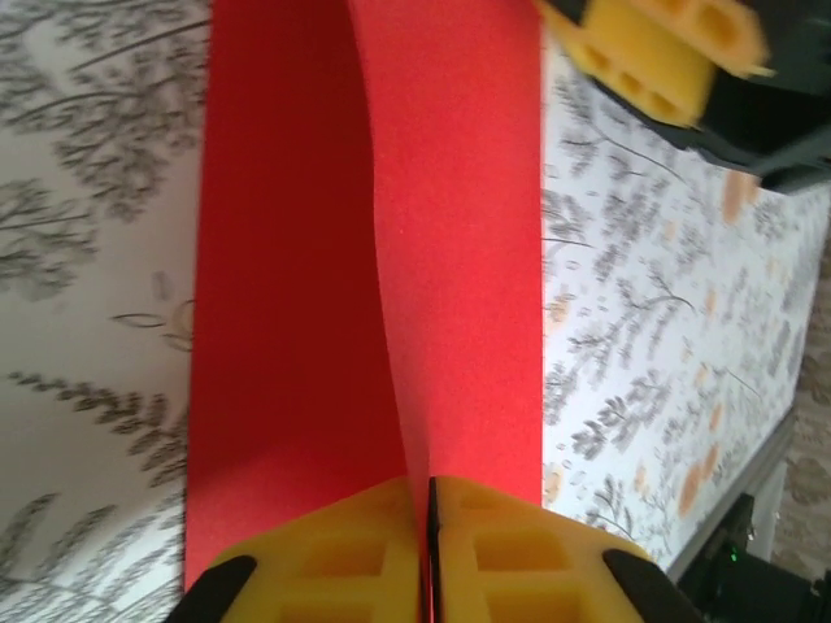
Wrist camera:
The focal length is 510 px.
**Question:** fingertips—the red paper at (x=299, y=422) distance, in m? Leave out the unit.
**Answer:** 0.034

